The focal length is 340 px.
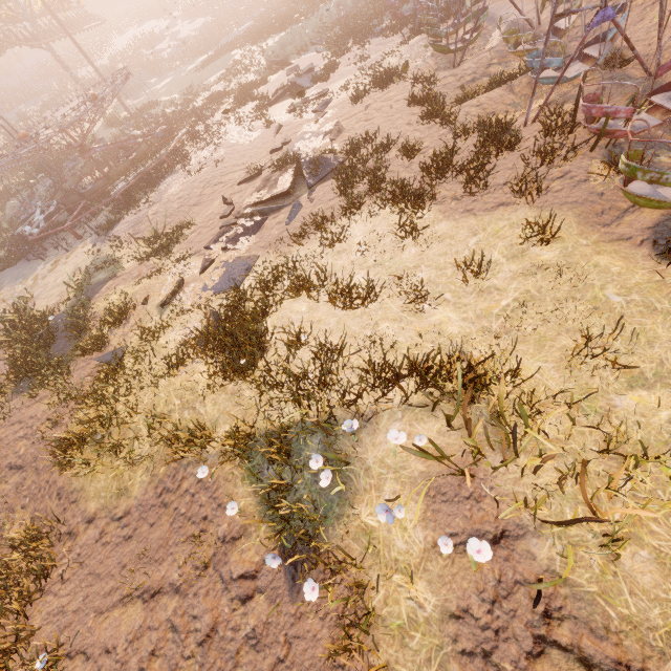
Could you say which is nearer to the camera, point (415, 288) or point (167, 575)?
point (167, 575)

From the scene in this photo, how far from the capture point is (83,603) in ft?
18.1

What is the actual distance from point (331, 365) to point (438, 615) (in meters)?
3.54

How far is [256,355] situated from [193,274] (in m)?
5.70

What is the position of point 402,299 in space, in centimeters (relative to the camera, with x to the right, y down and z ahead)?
(138, -75, 698)

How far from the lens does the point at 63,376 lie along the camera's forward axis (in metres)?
9.57

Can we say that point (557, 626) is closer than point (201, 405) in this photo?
Yes

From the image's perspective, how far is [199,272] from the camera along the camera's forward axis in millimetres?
10773

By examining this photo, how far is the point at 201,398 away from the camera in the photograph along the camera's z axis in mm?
6641

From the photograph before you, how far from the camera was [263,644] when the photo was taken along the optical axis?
423 cm

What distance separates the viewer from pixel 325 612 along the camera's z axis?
4070mm

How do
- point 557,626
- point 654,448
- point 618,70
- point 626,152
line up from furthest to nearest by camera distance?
point 618,70 > point 626,152 > point 654,448 > point 557,626

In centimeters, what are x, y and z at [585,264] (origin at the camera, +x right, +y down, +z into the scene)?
(418, -118, 561)

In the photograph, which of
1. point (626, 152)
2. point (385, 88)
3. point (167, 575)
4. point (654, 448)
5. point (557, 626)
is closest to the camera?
point (557, 626)

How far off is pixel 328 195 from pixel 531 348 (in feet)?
25.7

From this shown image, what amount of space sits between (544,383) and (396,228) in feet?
16.9

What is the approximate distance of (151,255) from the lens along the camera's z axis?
12.9m

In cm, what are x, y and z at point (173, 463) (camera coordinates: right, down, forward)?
(-303, 240, 627)

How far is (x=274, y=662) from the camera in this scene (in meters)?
4.08

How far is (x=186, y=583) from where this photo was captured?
4.98 m

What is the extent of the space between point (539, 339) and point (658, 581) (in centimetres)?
308

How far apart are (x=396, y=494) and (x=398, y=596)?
1039 mm

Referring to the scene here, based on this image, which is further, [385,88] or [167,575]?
[385,88]
